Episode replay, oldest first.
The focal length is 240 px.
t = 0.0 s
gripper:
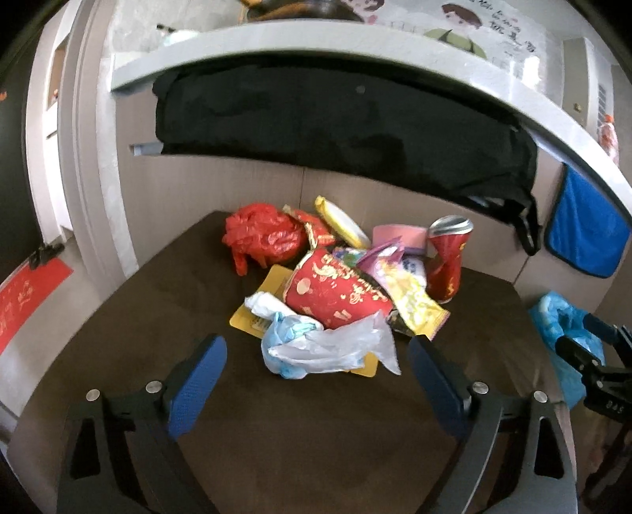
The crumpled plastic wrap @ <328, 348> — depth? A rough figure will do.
0.15 m.

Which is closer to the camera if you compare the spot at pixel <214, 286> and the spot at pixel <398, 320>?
The spot at pixel <398, 320>.

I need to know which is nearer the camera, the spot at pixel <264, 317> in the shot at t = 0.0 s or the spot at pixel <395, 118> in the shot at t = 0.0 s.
The spot at pixel <264, 317> in the shot at t = 0.0 s.

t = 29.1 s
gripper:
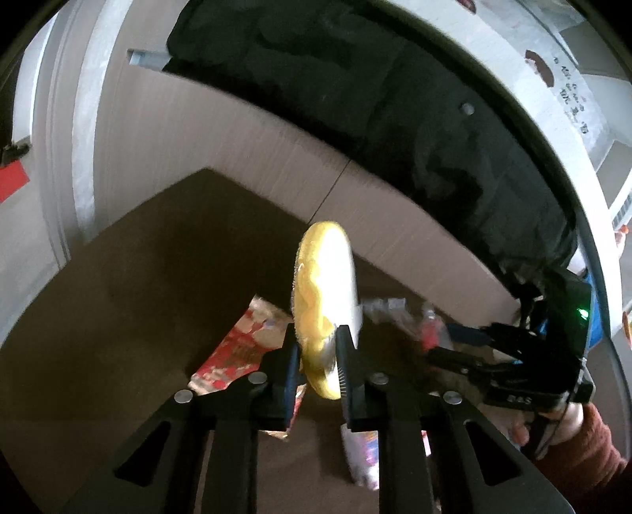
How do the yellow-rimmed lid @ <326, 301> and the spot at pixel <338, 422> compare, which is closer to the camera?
The yellow-rimmed lid @ <326, 301>.

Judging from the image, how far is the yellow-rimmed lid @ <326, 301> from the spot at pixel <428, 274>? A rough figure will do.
0.28 m.

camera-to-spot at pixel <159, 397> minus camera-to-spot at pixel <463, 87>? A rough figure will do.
-0.06 m.

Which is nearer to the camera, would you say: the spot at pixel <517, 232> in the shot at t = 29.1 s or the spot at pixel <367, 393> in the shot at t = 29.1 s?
The spot at pixel <367, 393> in the shot at t = 29.1 s.

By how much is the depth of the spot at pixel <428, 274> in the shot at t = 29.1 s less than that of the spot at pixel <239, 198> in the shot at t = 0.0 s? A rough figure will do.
0.09 m.

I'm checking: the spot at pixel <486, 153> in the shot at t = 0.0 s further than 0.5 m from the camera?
No.

